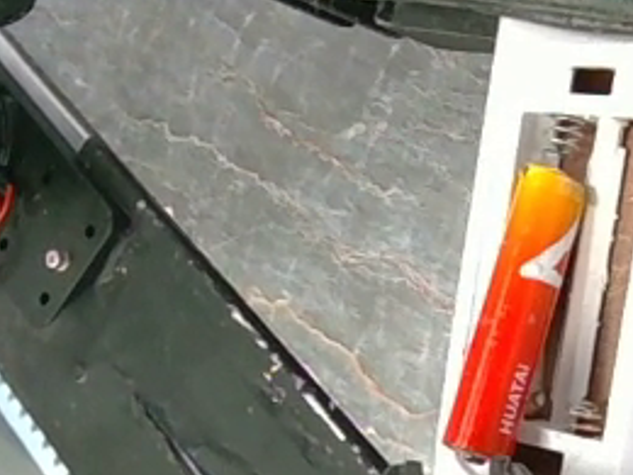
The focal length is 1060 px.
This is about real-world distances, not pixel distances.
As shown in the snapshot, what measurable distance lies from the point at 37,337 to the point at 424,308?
205 mm

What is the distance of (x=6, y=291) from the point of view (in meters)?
0.527

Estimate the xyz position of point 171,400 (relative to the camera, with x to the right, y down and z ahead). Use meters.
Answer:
(-0.061, 0.071, 0.463)

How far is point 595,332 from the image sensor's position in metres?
0.145

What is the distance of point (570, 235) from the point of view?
0.147m

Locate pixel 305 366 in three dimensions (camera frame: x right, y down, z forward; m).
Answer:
(-0.003, 0.053, 0.430)

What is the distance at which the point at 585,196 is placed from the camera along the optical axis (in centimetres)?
14.9

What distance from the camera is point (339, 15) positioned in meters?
0.211

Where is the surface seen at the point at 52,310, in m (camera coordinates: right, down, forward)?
(-0.119, 0.035, 0.505)

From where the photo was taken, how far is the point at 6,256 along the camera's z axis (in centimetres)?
52.7

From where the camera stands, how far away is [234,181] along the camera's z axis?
0.466 metres

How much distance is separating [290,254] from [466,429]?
29.9cm

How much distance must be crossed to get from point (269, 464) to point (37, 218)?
6.73 inches

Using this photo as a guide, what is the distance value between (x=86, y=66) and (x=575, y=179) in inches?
16.13

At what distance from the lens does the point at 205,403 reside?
0.454m

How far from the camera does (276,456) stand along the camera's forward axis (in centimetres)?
43.0
